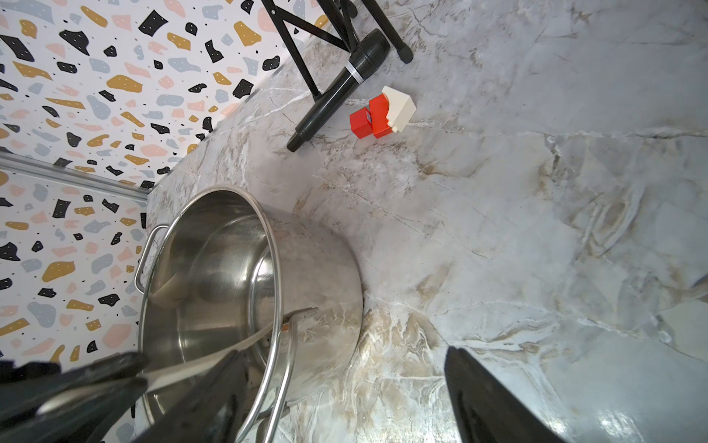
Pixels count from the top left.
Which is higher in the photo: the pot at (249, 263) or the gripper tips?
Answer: the pot at (249, 263)
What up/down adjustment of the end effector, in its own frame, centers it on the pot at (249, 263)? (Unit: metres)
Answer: 0.166 metres down
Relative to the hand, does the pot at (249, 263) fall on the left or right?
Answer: left
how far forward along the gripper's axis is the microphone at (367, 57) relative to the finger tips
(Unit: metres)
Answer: 0.387 metres
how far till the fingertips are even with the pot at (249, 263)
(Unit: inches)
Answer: 11.3 inches
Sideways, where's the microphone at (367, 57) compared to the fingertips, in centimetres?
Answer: 2.5 centimetres to the right
